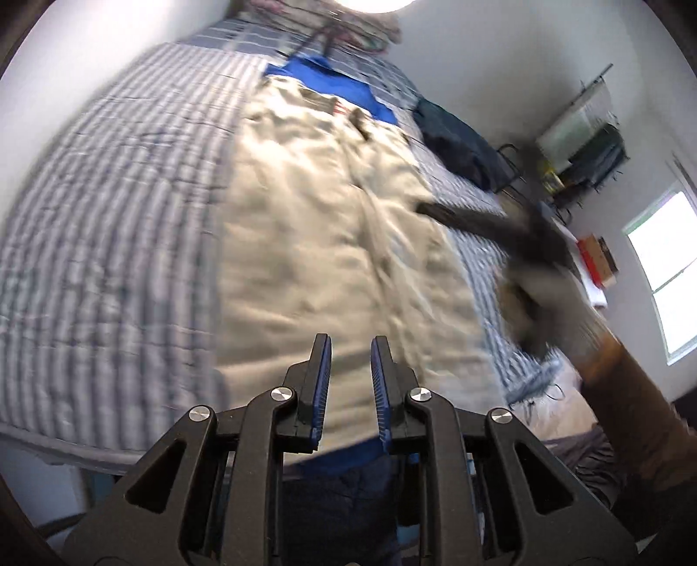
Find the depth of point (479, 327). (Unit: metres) About 0.328 metres
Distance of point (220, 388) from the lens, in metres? About 0.160 metres
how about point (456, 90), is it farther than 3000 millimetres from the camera No
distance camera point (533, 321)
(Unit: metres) About 0.139 metres
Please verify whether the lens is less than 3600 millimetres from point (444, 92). Yes
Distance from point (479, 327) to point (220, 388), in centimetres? About 31.4 centimetres
